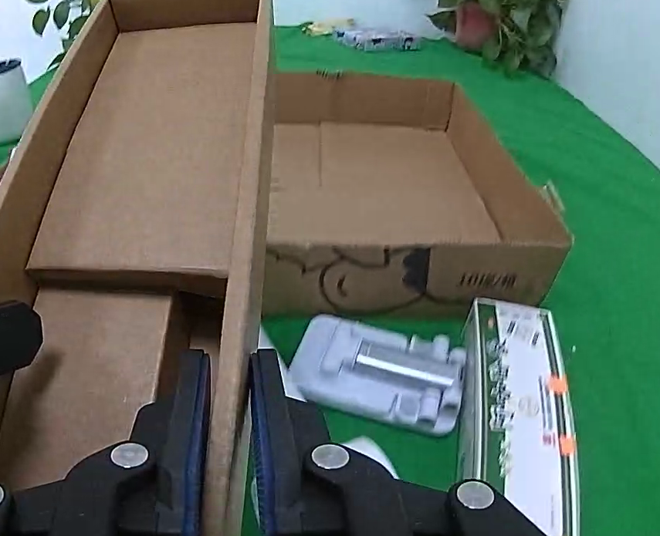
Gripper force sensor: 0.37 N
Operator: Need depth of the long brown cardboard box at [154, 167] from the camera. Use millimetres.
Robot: approx. 146 millimeters
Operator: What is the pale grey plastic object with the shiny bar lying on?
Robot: The green surface.
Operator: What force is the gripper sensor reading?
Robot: The gripper force sensor reads 0.37 N.
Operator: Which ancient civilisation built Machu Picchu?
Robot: The Inca.
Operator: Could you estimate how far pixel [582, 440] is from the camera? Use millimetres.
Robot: approx. 275 millimeters
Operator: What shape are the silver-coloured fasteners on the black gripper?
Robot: The fasteners are round.
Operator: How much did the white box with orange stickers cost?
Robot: Can't tell from the photo.
